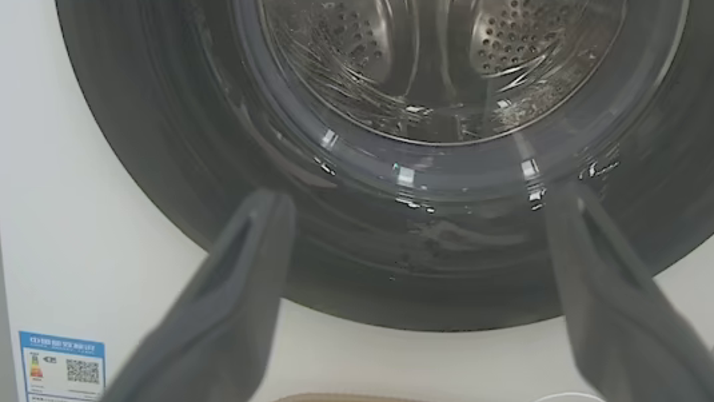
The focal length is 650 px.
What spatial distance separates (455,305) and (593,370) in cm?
42.2

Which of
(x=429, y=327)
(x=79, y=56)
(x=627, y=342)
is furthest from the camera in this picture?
(x=429, y=327)

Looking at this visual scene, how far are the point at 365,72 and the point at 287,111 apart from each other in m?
0.064

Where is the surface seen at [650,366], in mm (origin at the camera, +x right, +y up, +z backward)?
(32, -18, -71)

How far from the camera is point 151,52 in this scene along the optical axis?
0.415 m

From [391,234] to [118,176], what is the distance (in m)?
0.198

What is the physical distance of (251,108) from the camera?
0.457m

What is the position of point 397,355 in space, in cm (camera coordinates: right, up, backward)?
(3.6, -13.2, -57.5)

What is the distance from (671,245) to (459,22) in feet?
0.738

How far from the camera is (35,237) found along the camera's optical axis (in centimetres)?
51.7

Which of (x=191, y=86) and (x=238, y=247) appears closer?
(x=238, y=247)

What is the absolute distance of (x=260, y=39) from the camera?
1.476 feet

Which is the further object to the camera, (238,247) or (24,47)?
(24,47)

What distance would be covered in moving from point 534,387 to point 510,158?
0.747 feet

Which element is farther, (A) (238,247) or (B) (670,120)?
(B) (670,120)

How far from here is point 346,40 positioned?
470 millimetres

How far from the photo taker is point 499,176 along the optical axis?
501 millimetres

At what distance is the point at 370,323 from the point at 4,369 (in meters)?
0.409

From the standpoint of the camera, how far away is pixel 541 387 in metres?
0.596

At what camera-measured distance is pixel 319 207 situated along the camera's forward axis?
0.479 meters

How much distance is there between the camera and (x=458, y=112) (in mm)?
497

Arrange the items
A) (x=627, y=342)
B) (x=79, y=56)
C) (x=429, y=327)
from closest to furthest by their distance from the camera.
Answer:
(x=627, y=342), (x=79, y=56), (x=429, y=327)

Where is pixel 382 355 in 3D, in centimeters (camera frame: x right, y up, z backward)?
(2.3, -13.1, -57.5)
